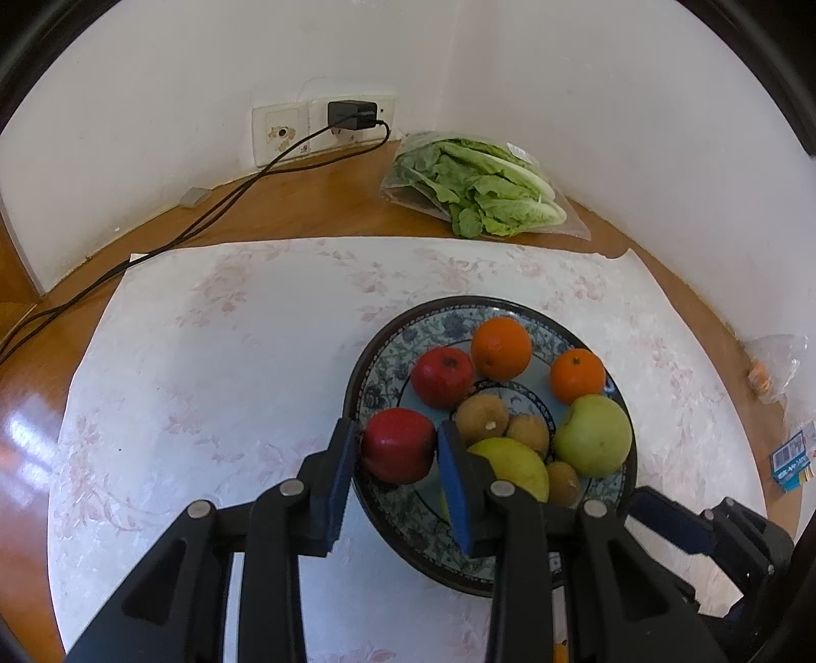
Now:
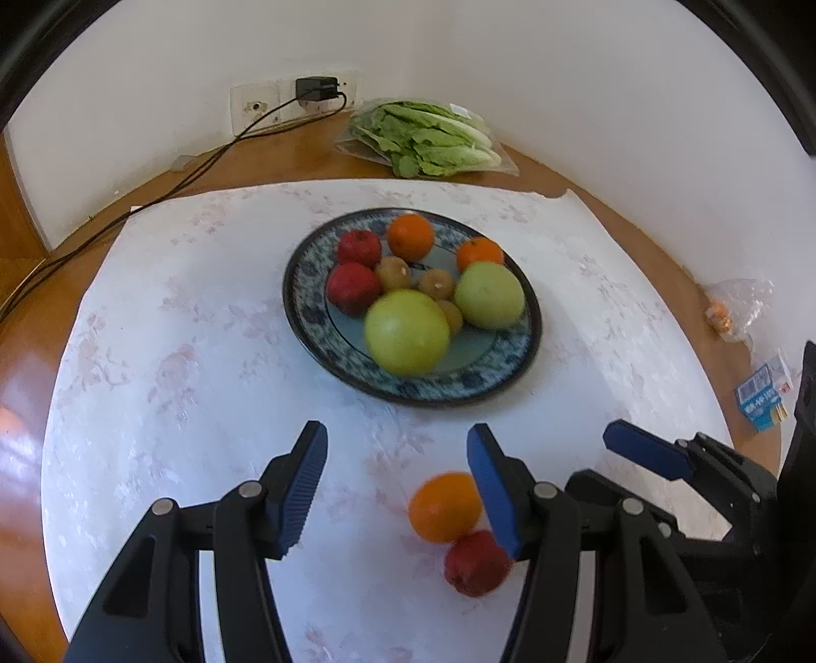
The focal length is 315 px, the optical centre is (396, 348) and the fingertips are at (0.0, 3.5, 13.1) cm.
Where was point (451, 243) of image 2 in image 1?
[539, 345]
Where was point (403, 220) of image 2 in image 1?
[494, 326]
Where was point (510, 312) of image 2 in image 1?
[619, 460]
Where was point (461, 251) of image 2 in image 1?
[558, 366]
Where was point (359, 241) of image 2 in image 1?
[446, 368]
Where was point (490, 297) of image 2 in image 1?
[605, 452]
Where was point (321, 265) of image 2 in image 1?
[388, 390]
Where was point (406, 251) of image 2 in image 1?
[498, 372]
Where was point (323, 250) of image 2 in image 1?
[388, 365]
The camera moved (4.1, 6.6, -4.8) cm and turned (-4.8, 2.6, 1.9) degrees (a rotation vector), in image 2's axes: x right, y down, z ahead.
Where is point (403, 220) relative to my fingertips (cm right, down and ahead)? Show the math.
In image 1: (494, 326)
Lens distortion: too large to triangulate
Estimated depth ≈ 21.1 cm
Right of the camera ≈ 0.5 cm
Down from the camera ≈ -9.1 cm
Offset = (right, down, depth) - fingertips = (0.5, -9.1, 21.1) - (0.0, 3.5, 13.1) = (0.5, -12.6, 8.0) cm
Between the fingers? no
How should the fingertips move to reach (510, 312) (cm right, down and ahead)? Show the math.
In image 1: (619, 460)
Lens distortion: too large to triangulate
Estimated depth ≈ 18.2 cm
Right of the camera ≈ 7.0 cm
Down from the camera ≈ -2.2 cm
Offset = (right, down, depth) - fingertips = (7.0, -2.2, 18.2) - (0.0, 3.5, 13.1) = (7.0, -5.7, 5.1) cm
Between the fingers? no
